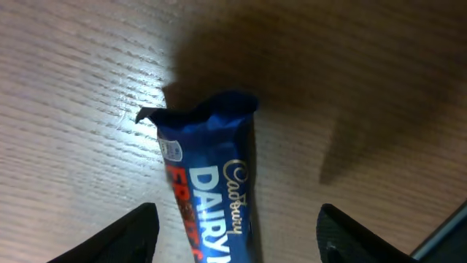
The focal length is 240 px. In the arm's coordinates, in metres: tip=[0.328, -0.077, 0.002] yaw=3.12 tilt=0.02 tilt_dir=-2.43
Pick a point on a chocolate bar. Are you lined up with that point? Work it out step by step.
Chocolate bar: at (212, 168)
Spot straight below the gripper: (232, 215)
Offset right in the image ≈ -0.007 m
Offset up in the image ≈ 0.029 m
Image right, in the arm's axes = (cos(yaw), sin(yaw)) = (cos(3.12), sin(3.12)) = (-1.000, 0.022)
Image up, in the arm's axes = (-sin(yaw), cos(yaw)) = (-0.022, -1.000)
Move = offset right × image right + offset up × image up = -0.007 × (-1.000, 0.022) + 0.029 × (-0.022, -1.000) = (0.006, -0.029) m
Target = tip + move = (0.328, -0.077) + (0.006, -0.029) = (0.334, -0.106) m
Length of the move = √(0.006² + (-0.029)²) = 0.030 m
Lined up (within 0.02 m)? 0.030 ≥ 0.02, so no
